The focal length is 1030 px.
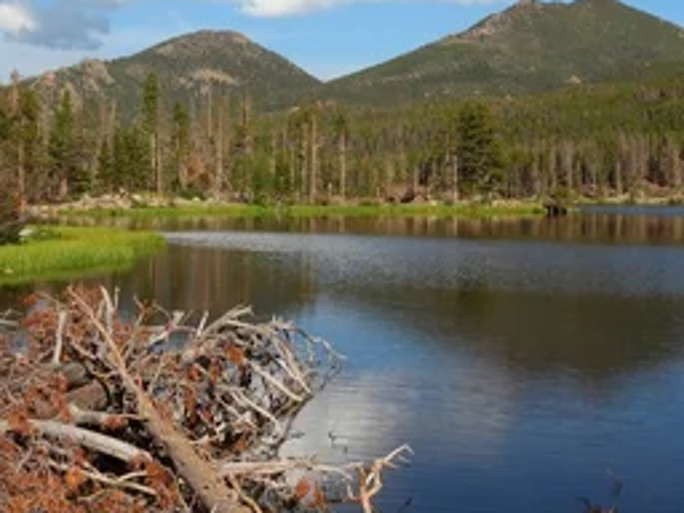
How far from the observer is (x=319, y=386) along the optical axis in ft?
68.1

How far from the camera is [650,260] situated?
55301mm

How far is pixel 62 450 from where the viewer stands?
10972mm

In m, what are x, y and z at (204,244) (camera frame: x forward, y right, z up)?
(65.68, -8.70, 0.85)

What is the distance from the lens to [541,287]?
41294 mm

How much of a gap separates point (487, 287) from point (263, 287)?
8.92 meters

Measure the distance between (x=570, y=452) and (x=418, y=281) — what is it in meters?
27.0

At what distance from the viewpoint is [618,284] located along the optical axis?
139ft

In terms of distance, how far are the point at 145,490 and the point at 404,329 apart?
19.3m

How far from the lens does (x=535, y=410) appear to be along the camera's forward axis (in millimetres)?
19353

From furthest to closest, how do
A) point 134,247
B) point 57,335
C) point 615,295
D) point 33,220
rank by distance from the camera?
point 33,220 → point 134,247 → point 615,295 → point 57,335

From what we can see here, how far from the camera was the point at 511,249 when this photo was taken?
206 feet

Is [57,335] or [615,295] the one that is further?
[615,295]

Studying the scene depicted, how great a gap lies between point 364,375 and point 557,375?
421 cm

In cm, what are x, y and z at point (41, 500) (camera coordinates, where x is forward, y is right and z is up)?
(937, -263, -212)

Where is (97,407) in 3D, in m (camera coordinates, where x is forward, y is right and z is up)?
(13.83, -3.19, -1.95)

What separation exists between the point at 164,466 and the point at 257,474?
999 millimetres

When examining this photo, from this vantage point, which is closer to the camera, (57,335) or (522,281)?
(57,335)

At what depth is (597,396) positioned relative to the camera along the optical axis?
20.6m

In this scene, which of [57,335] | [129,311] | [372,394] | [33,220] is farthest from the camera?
[33,220]

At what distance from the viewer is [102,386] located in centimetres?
1392

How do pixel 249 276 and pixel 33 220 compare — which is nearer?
pixel 249 276

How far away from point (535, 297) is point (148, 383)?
26.2 meters
